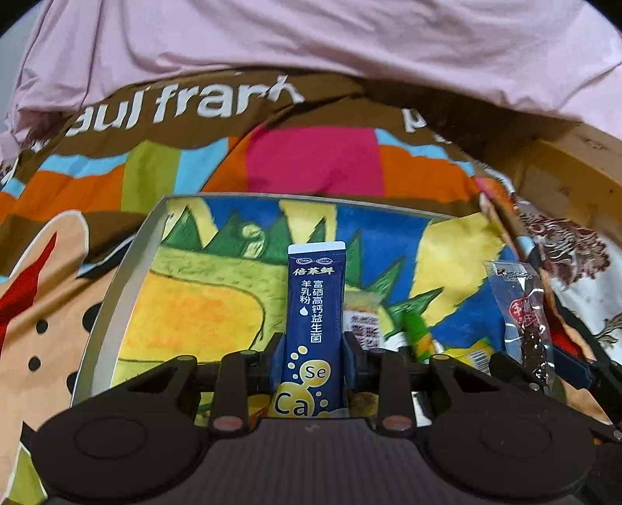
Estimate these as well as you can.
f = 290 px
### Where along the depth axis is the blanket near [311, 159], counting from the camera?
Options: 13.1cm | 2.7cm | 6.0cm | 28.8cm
28.8cm

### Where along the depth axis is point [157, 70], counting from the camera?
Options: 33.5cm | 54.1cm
33.5cm

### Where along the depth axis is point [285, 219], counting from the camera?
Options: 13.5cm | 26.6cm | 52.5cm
26.6cm

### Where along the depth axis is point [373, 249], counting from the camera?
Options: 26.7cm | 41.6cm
26.7cm

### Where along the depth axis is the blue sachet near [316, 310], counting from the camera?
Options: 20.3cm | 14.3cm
14.3cm

